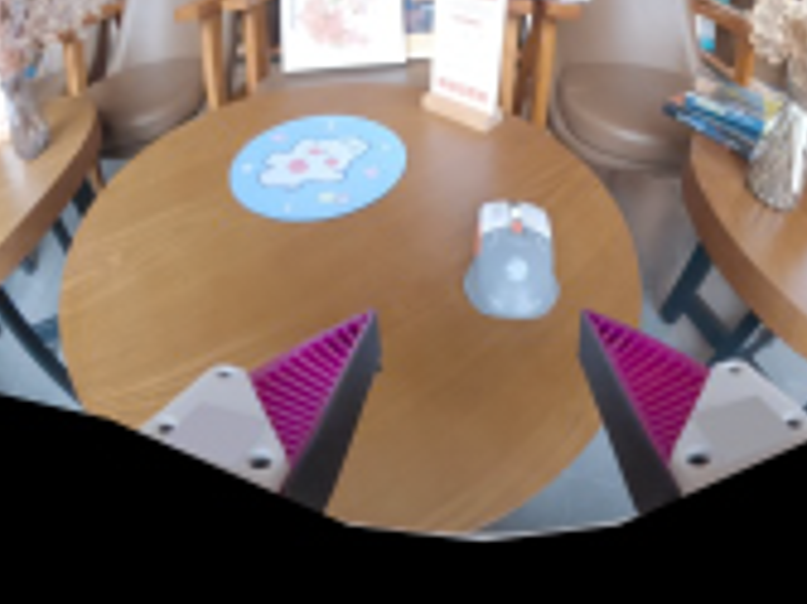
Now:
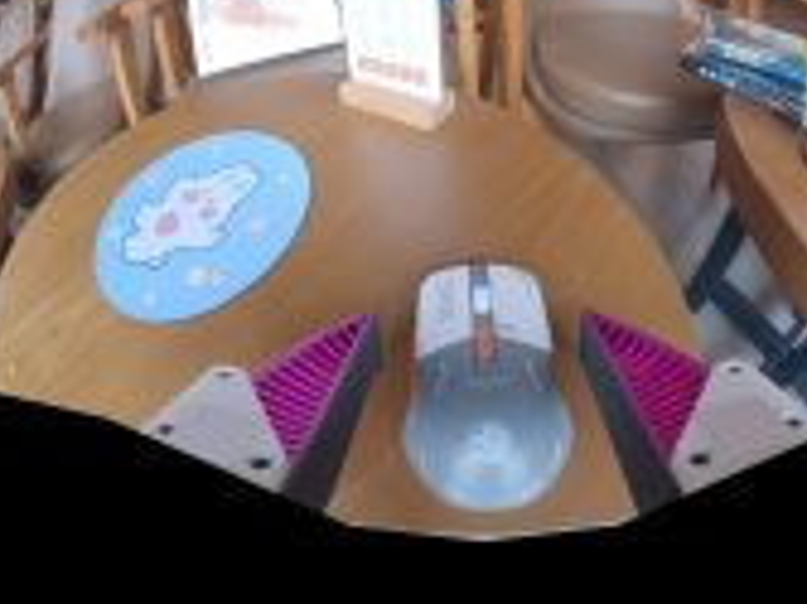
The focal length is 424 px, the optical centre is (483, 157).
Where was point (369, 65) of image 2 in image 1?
[446, 84]
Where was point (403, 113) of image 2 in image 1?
[468, 119]
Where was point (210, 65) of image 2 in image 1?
[293, 64]
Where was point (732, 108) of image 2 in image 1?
[696, 145]
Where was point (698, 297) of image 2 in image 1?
[674, 310]
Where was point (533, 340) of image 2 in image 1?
[544, 237]
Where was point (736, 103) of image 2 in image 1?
[701, 142]
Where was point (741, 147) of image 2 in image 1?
[696, 171]
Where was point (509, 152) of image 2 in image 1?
[535, 151]
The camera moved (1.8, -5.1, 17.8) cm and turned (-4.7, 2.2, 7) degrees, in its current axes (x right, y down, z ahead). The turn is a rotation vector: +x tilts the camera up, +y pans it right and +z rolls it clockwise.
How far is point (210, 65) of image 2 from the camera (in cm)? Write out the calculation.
Match in image 1: (293, 64)
Lens distortion: too large to triangulate
Depth ≈ 63.3 cm
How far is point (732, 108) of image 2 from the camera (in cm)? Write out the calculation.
Match in image 1: (696, 145)
Lens distortion: too large to triangulate
Depth ≈ 39.6 cm
